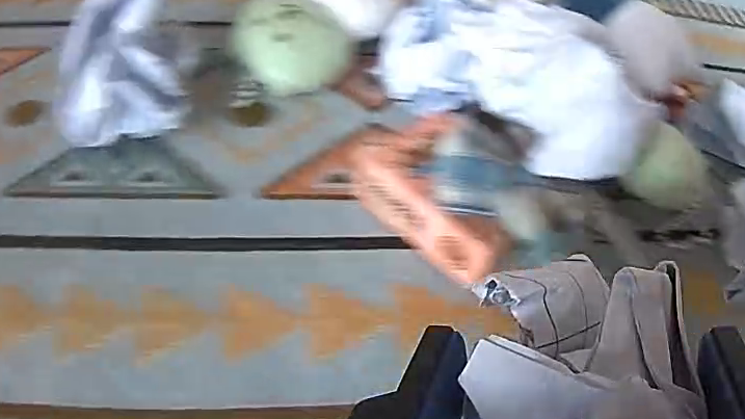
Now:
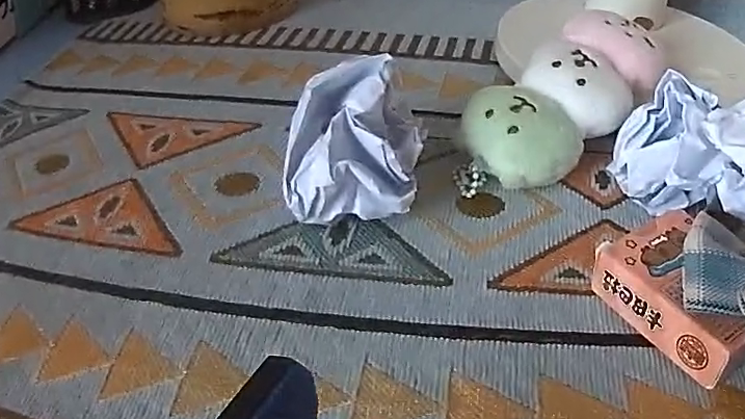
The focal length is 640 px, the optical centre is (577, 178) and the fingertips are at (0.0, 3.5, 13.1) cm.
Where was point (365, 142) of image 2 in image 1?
[133, 61]
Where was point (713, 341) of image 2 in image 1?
[470, 242]
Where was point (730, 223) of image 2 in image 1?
[492, 123]
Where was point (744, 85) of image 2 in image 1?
out of view
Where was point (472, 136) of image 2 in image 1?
[241, 46]
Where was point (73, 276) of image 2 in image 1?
out of view
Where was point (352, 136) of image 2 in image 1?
[120, 56]
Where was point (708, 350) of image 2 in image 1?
[466, 251]
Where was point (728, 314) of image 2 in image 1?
[483, 215]
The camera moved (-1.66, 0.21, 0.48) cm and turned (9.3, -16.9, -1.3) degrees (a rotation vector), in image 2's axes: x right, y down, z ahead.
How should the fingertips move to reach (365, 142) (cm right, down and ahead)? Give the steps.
Match in image 1: (133, 61)
Lens distortion: too large to triangulate
Depth by eye ≈ 20.7 cm
Right of the camera ≈ -7.1 cm
Down from the camera ≈ -1.2 cm
Offset = (right, down, depth) - fingertips = (-7.1, -1.2, 20.7) - (0.0, 3.5, 13.1) = (-7.1, -4.7, 7.6) cm
If I closed now, would that point be between the fingertips? no
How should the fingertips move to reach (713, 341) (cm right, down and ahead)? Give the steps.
Match in image 1: (470, 242)
Lens distortion: too large to triangulate
Depth by eye ≈ 18.5 cm
Right of the camera ≈ 4.1 cm
Down from the camera ≈ 4.9 cm
Offset = (right, down, depth) - fingertips = (4.1, 4.9, 18.5) - (0.0, 3.5, 13.1) = (4.1, 1.4, 5.4) cm
If I closed now, would that point be between the fingertips? no
